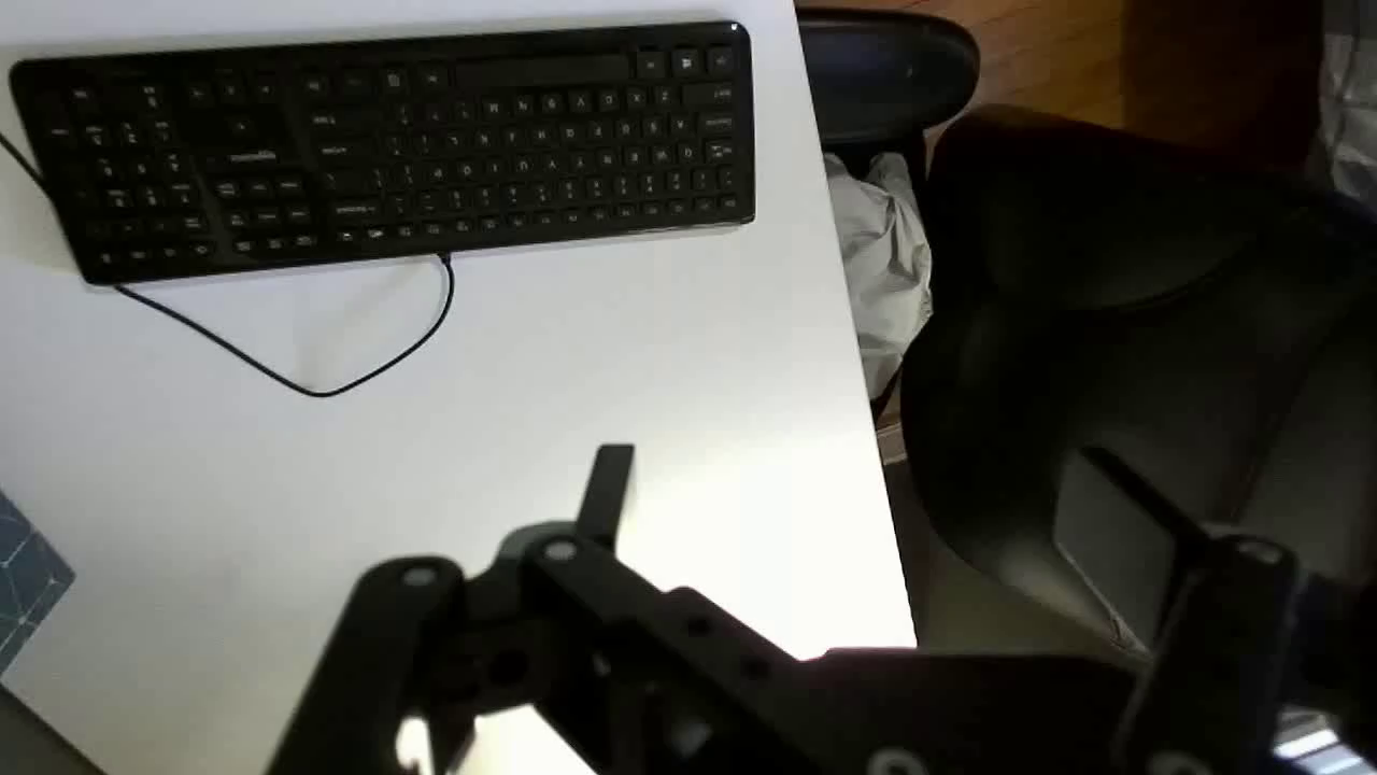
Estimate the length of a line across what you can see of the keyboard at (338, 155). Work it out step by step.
Physical span ≈ 46.1 cm
Edge pixels: (36, 174), (753, 129)
Span in pixels = √((753 − 36)² + (174 − 129)²) = 718 px
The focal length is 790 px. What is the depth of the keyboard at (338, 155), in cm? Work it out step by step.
Depth = focal length × physical span / span in pixels = 790 × 46.1 / 718 = 50.7 cm
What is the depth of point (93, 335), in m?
0.559
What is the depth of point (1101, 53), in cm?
130.8
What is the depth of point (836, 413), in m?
0.711
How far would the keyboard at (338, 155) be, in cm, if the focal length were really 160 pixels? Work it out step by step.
Depth = focal length × physical span / span in pixels = 160 × 46.1 / 718 = 10.3 cm
